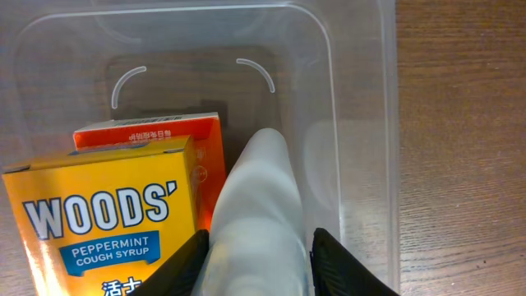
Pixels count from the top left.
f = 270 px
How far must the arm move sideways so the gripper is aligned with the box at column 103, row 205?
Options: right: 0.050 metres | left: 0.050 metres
left: 0.050 metres
